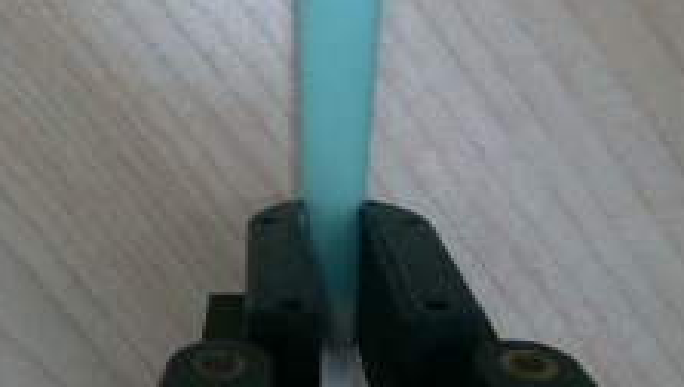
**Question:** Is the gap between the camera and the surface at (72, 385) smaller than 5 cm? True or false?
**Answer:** False.

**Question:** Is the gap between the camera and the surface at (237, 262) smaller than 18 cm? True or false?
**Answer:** True.

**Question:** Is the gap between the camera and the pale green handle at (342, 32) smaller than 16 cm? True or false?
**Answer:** True.

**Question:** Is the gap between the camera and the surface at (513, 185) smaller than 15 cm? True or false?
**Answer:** True.

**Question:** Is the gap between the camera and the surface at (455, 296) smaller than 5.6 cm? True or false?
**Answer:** False.

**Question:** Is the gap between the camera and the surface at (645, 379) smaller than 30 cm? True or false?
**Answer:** True.

